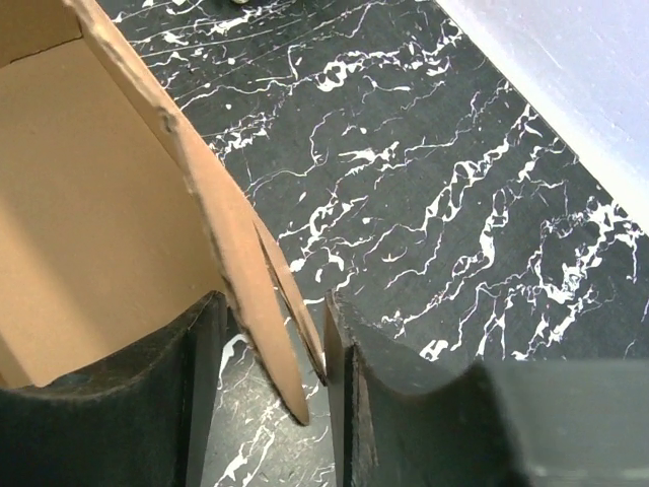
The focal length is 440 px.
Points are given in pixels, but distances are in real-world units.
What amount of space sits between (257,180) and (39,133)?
17.0 centimetres

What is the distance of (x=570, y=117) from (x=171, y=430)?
1.779ft

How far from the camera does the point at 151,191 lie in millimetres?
333

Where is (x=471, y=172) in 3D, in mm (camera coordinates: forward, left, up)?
(441, -142, 69)

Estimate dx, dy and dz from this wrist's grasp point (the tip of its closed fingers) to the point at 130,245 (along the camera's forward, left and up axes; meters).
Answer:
(0.167, 0.126, 0.018)

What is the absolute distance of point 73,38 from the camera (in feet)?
1.14

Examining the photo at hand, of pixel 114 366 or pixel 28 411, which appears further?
pixel 114 366

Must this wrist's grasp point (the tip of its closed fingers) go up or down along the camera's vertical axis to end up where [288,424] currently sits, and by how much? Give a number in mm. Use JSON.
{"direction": "down", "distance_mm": 111}

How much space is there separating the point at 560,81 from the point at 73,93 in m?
0.48

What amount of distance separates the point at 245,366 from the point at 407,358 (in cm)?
24.5

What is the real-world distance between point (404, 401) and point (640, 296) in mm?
521

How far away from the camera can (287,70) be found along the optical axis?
411 mm

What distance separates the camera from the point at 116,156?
1.090 ft

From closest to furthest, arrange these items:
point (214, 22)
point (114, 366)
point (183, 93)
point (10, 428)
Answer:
point (10, 428)
point (114, 366)
point (183, 93)
point (214, 22)

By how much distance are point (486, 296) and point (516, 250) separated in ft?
0.20

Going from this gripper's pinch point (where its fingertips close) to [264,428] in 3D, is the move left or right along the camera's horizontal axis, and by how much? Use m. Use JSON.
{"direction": "left", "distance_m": 0.025}

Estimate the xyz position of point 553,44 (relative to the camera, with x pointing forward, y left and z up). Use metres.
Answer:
(0.471, -0.236, 0.206)

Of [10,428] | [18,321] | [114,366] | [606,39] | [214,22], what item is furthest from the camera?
[606,39]

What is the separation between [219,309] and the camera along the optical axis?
134 mm

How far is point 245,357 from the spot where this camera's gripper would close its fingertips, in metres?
0.19

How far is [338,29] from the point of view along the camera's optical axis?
17.56 inches

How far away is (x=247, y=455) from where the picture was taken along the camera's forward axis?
29.8 centimetres

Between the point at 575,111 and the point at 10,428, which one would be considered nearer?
the point at 10,428

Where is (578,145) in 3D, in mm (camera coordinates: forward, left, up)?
(498, -277, 107)

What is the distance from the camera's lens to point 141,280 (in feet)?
1.02

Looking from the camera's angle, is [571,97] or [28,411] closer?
[28,411]

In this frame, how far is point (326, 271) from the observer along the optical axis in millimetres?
360
